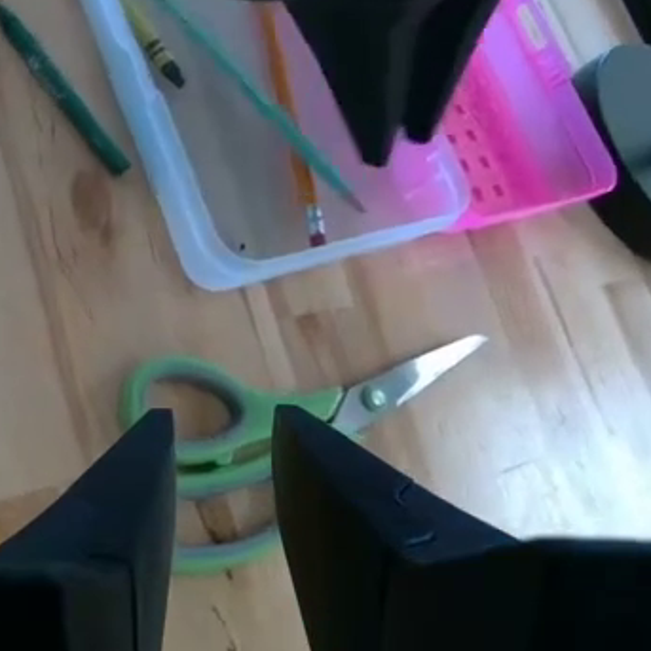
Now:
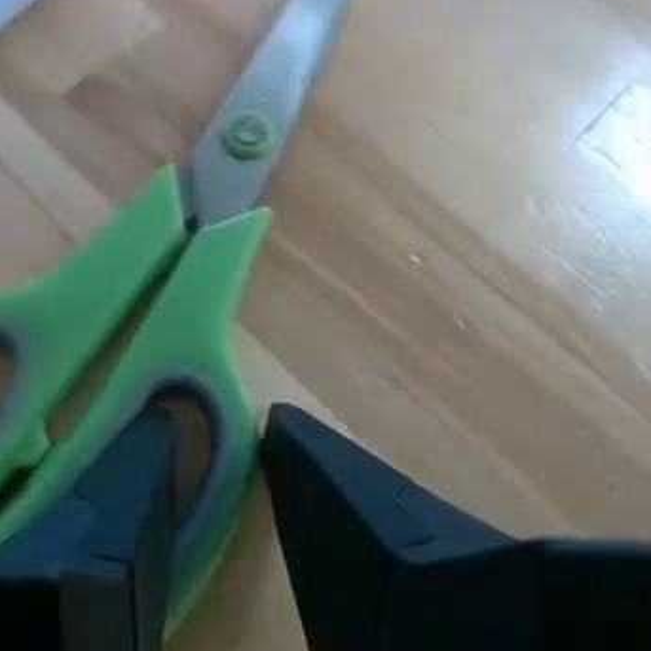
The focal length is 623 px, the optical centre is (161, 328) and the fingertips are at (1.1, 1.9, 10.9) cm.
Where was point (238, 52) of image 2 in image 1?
[385, 357]
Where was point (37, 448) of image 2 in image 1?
[225, 460]
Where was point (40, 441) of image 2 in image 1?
[228, 458]
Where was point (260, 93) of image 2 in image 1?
[390, 386]
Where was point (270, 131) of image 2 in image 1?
[385, 404]
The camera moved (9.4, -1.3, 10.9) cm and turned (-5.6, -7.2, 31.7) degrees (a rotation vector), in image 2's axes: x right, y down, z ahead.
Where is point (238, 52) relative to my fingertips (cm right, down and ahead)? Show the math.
Same point in image 1: (385, 357)
Lens distortion: small
Without the rotation = (385, 357) rotated by (5.6, 7.2, -31.7) degrees = (440, 147)
Shift in x = 440 − 238 = 202 px
Pixels from centre = 440 − 161 = 279 px
Depth = (focal length × move right − pixels from centre × move ahead) / shift = (623 × 9.4 − 279 × 10.9) / 202 = (5856.2 − 3041.1) / 202 = 2815.1 / 202 = 13.9 cm
Right of the camera = (x − centre x) × depth / focal length = (238 − 161) × 13.9 / 623 = 1.7 cm
Down from the camera = (y − centre y) × depth / focal length = (52 − 328) × 13.9 / 623 = -6.2 cm
Offset = (right, down, depth) − fingertips = (1.7, -6.2, 13.9) − (1.1, 1.9, 10.9) = (0.6, -8.1, 3.0) cm
Between the fingers? no
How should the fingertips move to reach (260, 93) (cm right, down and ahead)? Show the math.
Same point in image 1: (390, 386)
Lens distortion: small
Without the rotation = (390, 386) rotated by (5.6, 7.2, -31.7) degrees = (461, 171)
Shift in x = 461 − 260 = 201 px
Pixels from centre = 461 − 161 = 300 px
Depth = (focal length × move right − pixels from centre × move ahead) / shift = (623 × 9.4 − 300 × 10.9) / 201 = (5856.2 − 3270) / 201 = 2586.2 / 201 = 12.9 cm
Right of the camera = (x − centre x) × depth / focal length = (260 − 161) × 12.9 / 623 = 2.0 cm
Down from the camera = (y − centre y) × depth / focal length = (93 − 328) × 12.9 / 623 = -4.9 cm
Offset = (right, down, depth) − fingertips = (2.0, -4.9, 12.9) − (1.1, 1.9, 10.9) = (0.9, -6.8, 2.0) cm
Between the fingers? no
